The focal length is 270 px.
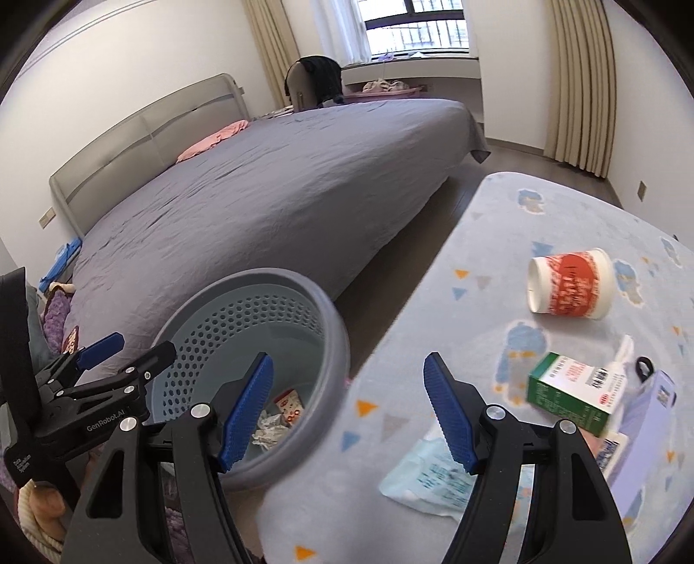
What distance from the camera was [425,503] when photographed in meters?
0.123

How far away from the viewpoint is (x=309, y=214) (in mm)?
499

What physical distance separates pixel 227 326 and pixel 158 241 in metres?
0.326

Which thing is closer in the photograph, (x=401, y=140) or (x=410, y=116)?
(x=401, y=140)

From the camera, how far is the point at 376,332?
0.809 metres

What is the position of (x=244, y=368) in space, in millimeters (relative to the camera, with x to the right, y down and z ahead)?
(-173, 119, 411)

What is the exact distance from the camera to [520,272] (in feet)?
0.846

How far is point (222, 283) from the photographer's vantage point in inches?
13.06

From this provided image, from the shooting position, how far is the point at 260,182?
54.8cm

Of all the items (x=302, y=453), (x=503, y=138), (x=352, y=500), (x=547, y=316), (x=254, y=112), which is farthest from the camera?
(x=254, y=112)

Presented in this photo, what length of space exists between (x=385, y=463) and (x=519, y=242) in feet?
0.984

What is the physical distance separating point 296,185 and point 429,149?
529 millimetres

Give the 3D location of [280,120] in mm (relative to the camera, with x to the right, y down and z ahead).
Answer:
(-464, -1198, 1488)

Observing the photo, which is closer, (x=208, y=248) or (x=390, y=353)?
(x=390, y=353)

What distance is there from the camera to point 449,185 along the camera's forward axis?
4.414 ft

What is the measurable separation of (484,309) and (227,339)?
0.352 metres

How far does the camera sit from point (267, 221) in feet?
1.477

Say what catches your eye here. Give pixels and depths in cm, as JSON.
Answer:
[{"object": "green carton", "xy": [564, 392], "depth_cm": 13.0}, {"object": "bench", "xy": [499, 243], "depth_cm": 29.6}, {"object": "pale blue packet", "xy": [427, 479], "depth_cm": 13.1}]
